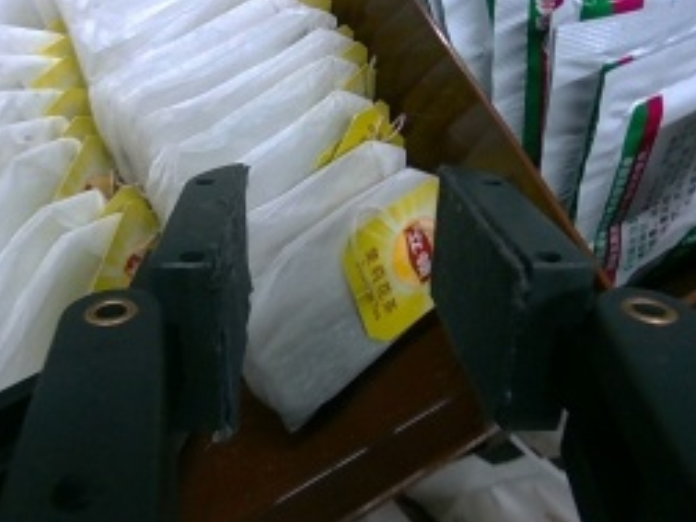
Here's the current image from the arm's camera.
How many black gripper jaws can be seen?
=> There are two black gripper jaws.
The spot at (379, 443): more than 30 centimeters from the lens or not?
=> No
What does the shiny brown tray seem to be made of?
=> Dark polished wood
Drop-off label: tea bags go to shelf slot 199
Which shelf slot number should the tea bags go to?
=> The tea bags should go to shelf slot 199.
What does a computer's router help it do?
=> A router helps a computer connect to other devices and the internet by passing data between networks.
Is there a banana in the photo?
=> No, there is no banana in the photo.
